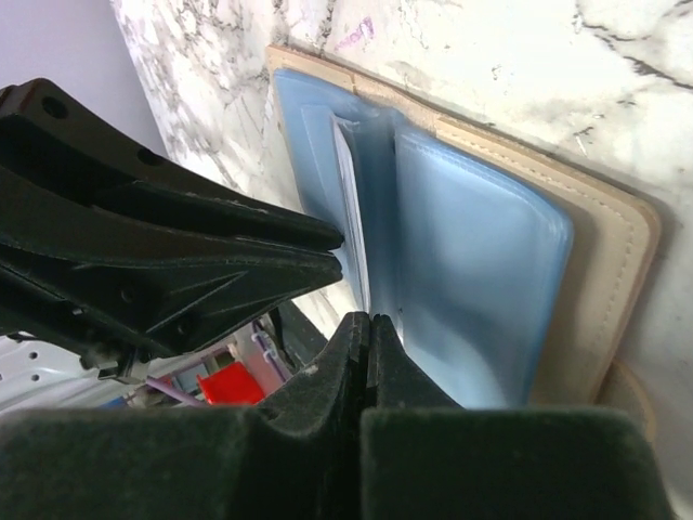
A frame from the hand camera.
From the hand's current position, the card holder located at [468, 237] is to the right.
